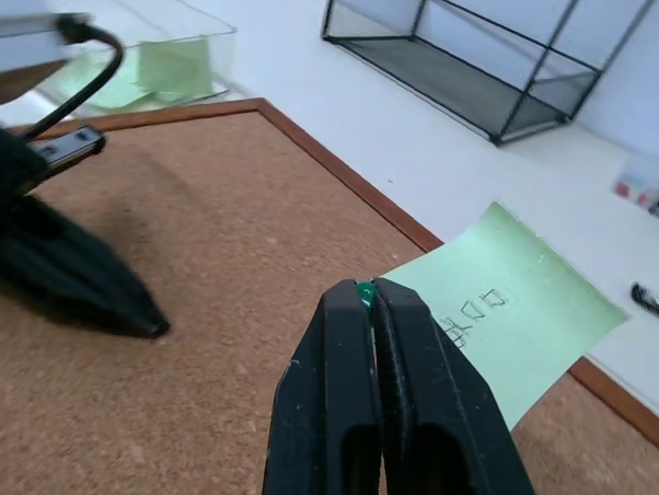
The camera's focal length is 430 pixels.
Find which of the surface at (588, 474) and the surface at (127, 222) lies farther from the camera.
surface at (127, 222)

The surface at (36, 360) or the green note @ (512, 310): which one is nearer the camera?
green note @ (512, 310)

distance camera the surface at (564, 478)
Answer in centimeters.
17.8

